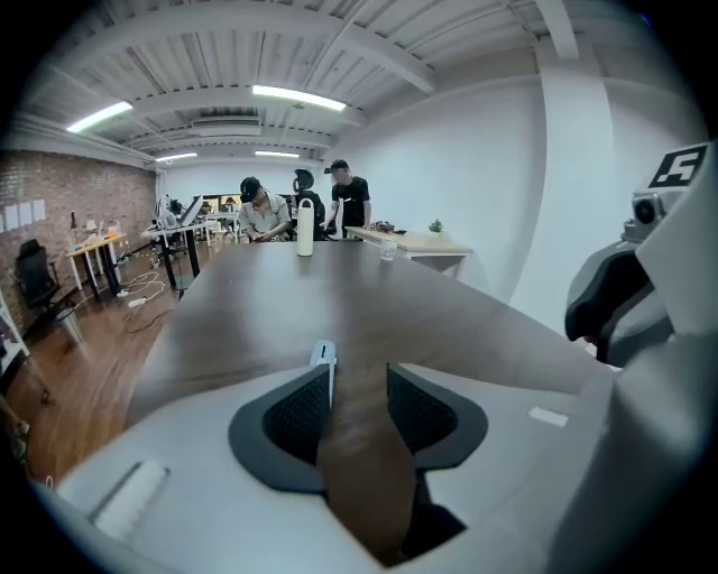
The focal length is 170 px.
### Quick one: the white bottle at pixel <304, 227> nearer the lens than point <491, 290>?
Yep.

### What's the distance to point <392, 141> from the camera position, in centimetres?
230.2 centimetres.

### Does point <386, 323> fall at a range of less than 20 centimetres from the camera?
Nope.

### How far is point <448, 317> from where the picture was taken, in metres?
0.338 metres.

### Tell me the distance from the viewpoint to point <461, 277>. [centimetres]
174.3 centimetres.

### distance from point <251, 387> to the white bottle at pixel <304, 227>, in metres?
0.614 metres.

